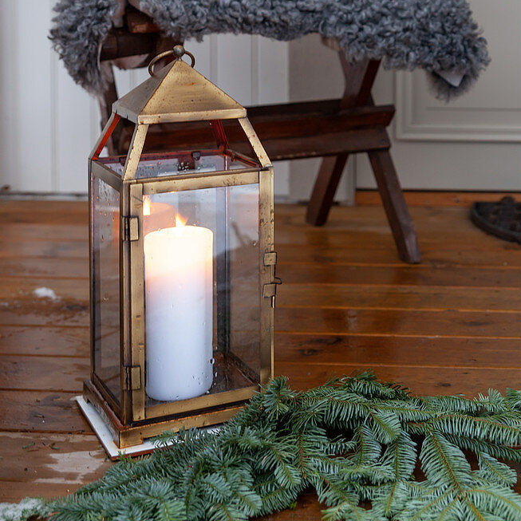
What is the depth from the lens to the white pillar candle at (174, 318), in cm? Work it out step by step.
Edges: (177, 214), (178, 400)
True size across the view: about 20.2 cm
Size in the image = sqrt((178 - 177)^2 + (400 - 214)^2) = 186 px
Focal length: about 1990 px
Distance = focal length * true size / size in the image = 1990 * 20.2 / 186 = 216.1 cm
